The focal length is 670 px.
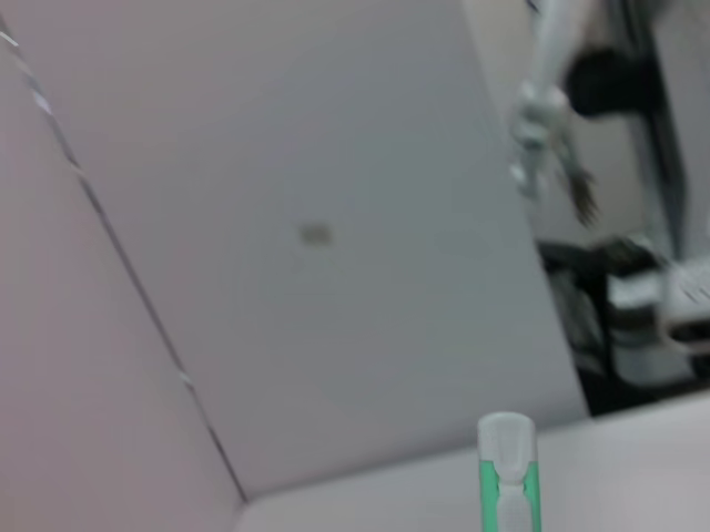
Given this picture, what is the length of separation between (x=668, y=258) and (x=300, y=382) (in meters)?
1.529

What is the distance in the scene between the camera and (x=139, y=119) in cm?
63.8

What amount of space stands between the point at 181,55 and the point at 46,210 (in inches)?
7.18

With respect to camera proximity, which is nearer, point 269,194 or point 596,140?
point 269,194

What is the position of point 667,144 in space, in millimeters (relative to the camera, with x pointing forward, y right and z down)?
(1777, 832, -324)

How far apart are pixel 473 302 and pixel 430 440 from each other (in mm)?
168

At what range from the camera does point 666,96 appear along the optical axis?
1723mm

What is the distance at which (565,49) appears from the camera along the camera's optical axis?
5.222 ft

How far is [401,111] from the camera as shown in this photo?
2.030ft

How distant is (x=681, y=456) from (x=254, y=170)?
46.4 cm

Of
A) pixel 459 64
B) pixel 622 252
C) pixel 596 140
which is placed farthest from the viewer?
pixel 596 140

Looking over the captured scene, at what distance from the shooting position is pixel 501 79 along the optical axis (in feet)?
6.925

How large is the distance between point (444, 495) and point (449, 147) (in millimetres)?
335

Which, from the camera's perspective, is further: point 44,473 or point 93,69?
point 93,69

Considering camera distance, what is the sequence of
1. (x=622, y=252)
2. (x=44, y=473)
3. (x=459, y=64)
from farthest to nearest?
1. (x=622, y=252)
2. (x=459, y=64)
3. (x=44, y=473)

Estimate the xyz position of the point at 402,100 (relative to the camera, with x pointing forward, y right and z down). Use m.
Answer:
(0.616, 0.050, -0.153)

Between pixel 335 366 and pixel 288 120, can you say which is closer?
pixel 288 120

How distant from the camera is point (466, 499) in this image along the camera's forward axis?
64.6 cm

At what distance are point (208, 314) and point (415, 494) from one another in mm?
280

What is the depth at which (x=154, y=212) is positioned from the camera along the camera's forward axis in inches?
26.40

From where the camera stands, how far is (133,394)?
64.1 cm

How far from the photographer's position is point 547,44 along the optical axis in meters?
1.595

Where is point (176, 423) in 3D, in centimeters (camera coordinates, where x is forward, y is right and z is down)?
(69.9, -17.5, 16.0)
